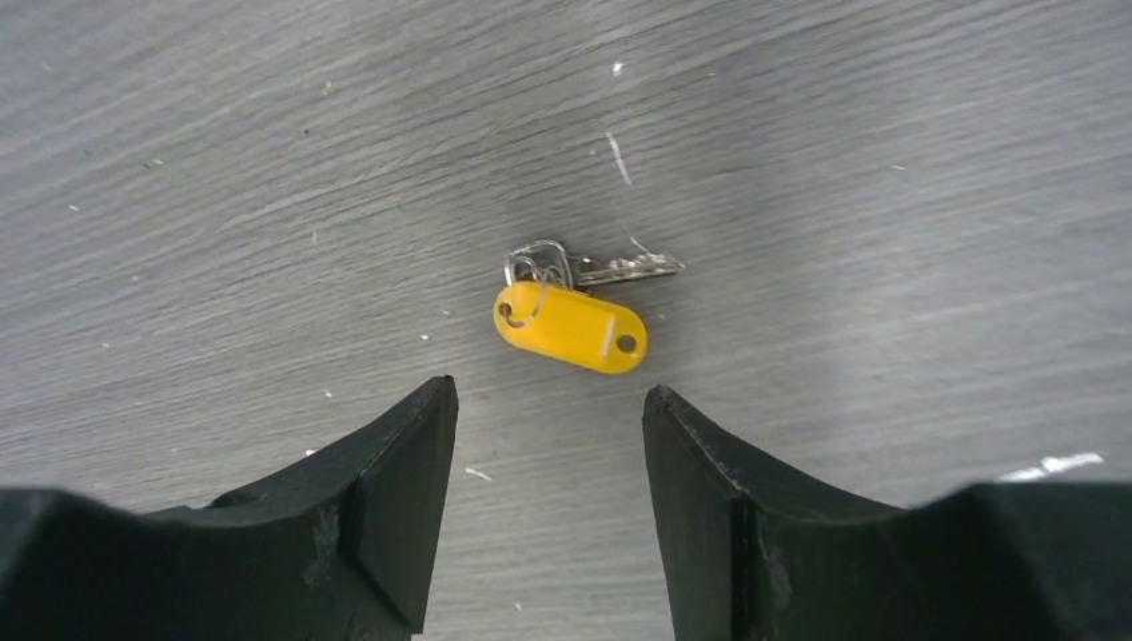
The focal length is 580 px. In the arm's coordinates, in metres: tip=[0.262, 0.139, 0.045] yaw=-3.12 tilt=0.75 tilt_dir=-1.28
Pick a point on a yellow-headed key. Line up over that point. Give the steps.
Yellow-headed key: pixel (572, 326)
Going straight down, the gripper lands at: (576, 367)
Gap right in the image ≈ 0.000 m
Gap up in the image ≈ 0.014 m
Image right, in the arm's axes = (cos(yaw), sin(yaw)) = (cos(-3.12), sin(-3.12)) = (-1.000, -0.022)
Image up, in the arm's axes = (-sin(yaw), cos(yaw)) = (0.022, -1.000)
Move = gap right × image right + gap up × image up = 0.000 × (-1.000, -0.022) + 0.014 × (0.022, -1.000) = (0.000, -0.014) m
Target = tip + move = (0.262, 0.139) + (0.000, -0.014) = (0.262, 0.125) m
Length of the move = √(0.000² + (-0.014)²) = 0.014 m
Lined up to begin with (within 0.02 m)? 0.014 < 0.02, so yes
